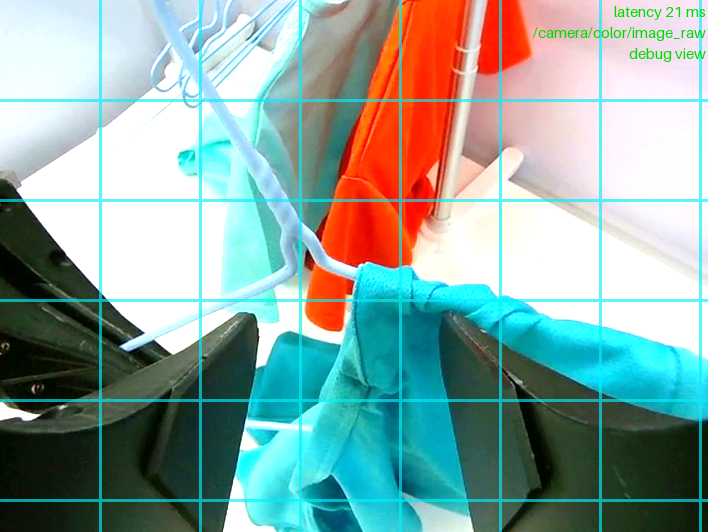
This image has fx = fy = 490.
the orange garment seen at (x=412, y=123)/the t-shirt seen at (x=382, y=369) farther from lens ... orange garment
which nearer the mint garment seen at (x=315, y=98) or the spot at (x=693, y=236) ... mint garment seen at (x=315, y=98)
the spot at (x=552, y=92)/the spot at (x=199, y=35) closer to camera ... spot at (x=552, y=92)
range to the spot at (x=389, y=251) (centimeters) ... 41.4
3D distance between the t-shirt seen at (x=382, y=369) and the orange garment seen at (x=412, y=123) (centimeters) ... 28.9
